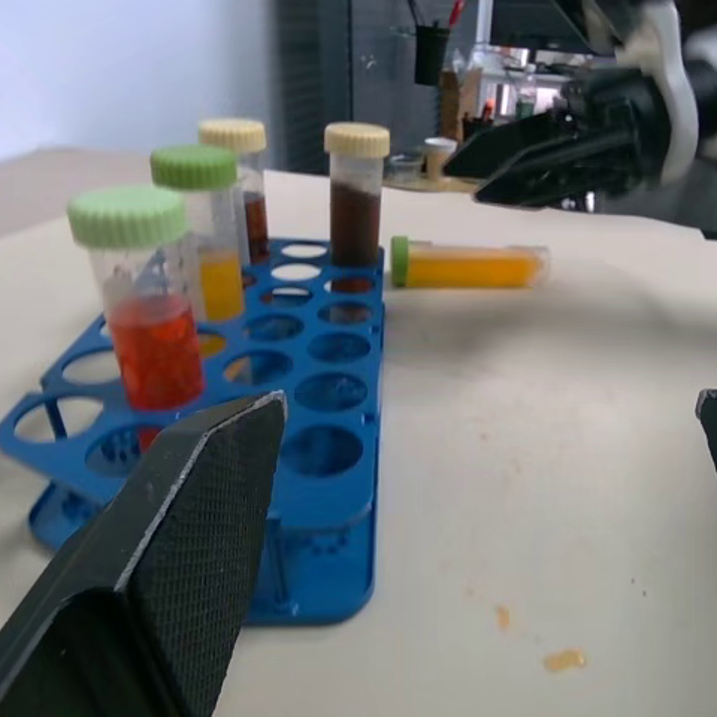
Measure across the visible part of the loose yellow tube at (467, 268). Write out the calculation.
Real size ≈ 2.9 cm
Edge pixels: (467, 287), (469, 246)
Size in pixels = √((469 - 467)² + (287 - 246)²) = 41 px
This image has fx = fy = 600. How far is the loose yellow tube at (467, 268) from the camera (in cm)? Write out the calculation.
Distance = focal length × real size / size in pixels = 600 × 2.9 / 41 = 42.4 cm
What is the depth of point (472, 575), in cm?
21.5
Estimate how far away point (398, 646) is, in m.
0.190
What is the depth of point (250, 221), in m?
0.335
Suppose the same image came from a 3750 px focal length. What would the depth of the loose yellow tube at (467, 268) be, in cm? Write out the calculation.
Distance = focal length × real size / size in pixels = 3750 × 2.9 / 41 = 265.2 cm
